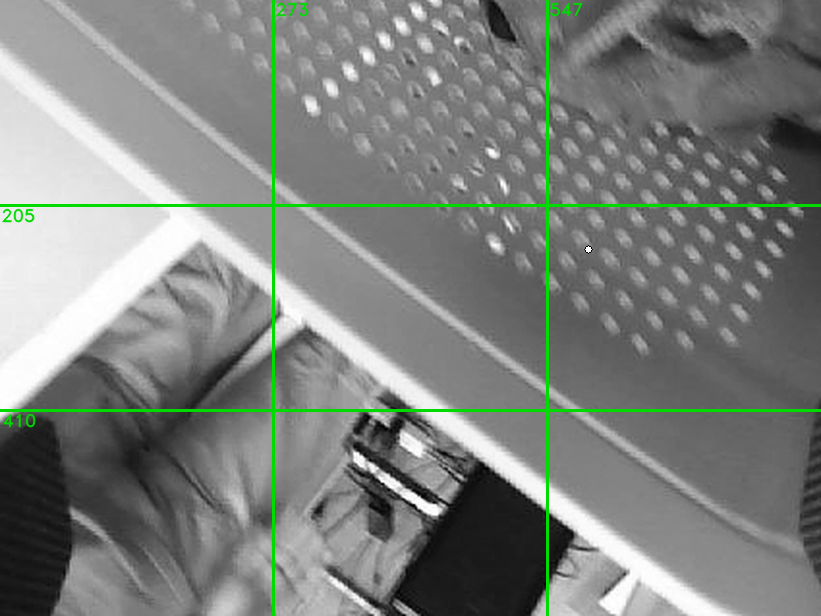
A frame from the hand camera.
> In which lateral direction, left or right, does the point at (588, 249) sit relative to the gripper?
From what I can see, right.
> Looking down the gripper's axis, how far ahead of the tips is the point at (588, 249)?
181 mm.
